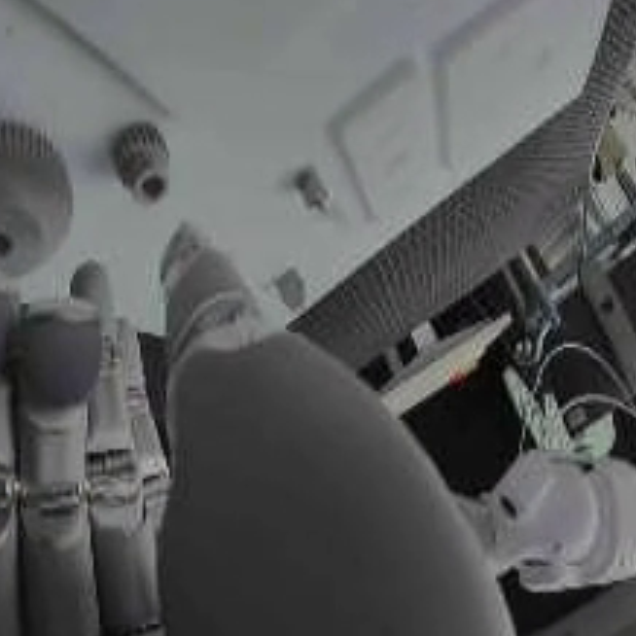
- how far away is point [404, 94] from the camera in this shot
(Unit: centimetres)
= 19.7
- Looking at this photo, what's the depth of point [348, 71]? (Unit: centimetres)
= 17.1
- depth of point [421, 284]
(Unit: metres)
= 0.523
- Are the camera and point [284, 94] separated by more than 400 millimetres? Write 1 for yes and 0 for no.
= 0
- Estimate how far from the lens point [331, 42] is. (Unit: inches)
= 6.0
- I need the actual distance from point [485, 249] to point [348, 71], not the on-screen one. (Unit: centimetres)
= 44.3
